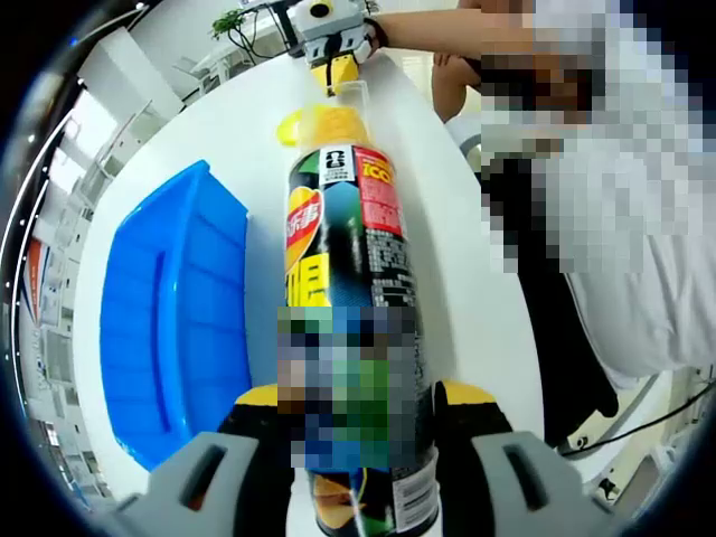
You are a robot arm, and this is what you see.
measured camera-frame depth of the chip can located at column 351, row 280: 0.09 m
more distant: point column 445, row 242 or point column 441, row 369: point column 445, row 242
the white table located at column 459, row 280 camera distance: 0.14 m
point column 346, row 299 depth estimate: 0.09 m
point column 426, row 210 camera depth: 0.16 m
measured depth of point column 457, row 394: 0.09 m
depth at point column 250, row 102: 0.28 m
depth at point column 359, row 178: 0.10 m
